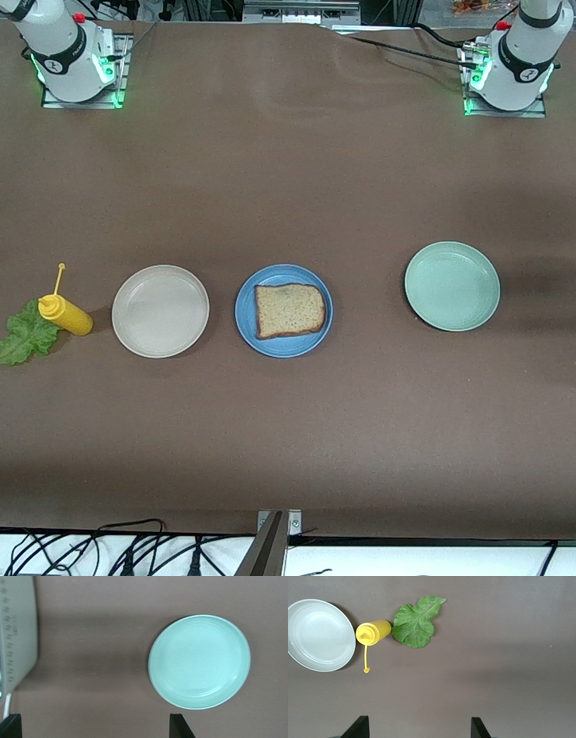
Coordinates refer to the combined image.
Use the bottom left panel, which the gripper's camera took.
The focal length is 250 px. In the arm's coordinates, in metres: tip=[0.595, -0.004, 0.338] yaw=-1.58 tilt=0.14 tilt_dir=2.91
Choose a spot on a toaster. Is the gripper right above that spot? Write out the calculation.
Toaster: pixel (0, 622)
Going straight down, the gripper lands at: (112, 615)
Error right in the picture ≈ -0.144 m
Error up in the picture ≈ 0.027 m (measured parallel to the ground, though from here the point appears below the landing spot)
Picture right, in the arm's axes = (cos(yaw), sin(yaw)) = (cos(-1.58), sin(-1.58)) = (-0.009, -1.000)
Picture up, in the arm's axes = (-sin(yaw), cos(yaw)) = (1.000, -0.009)
Move = error right * picture right + error up * picture up = -0.144 * (-0.009, -1.000) + 0.027 * (1.000, -0.009) = (0.028, 0.144) m
New position = tip + move = (0.595, -0.004) + (0.028, 0.144) = (0.623, 0.140) m
Length of the move = sqrt(0.028^2 + 0.144^2) = 0.147 m
Lined up (within 0.02 m)? 0.147 >= 0.02, so no
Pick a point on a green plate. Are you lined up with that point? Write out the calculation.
Green plate: pixel (200, 662)
Going straight down, the gripper lands at: (112, 615)
Error right in the picture ≈ 0.179 m
Error up in the picture ≈ -0.099 m
Picture right, in the arm's axes = (cos(yaw), sin(yaw)) = (cos(-1.58), sin(-1.58)) = (-0.009, -1.000)
Picture up, in the arm's axes = (-sin(yaw), cos(yaw)) = (1.000, -0.009)
Move = error right * picture right + error up * picture up = 0.179 * (-0.009, -1.000) + (-0.099) * (1.000, -0.009) = (-0.101, -0.178) m
New position = tip + move = (0.595, -0.004) + (-0.101, -0.178) = (0.494, -0.182) m
Length of the move = sqrt((-0.101)^2 + (-0.178)^2) = 0.205 m
Lined up (within 0.02 m)? 0.205 >= 0.02, so no
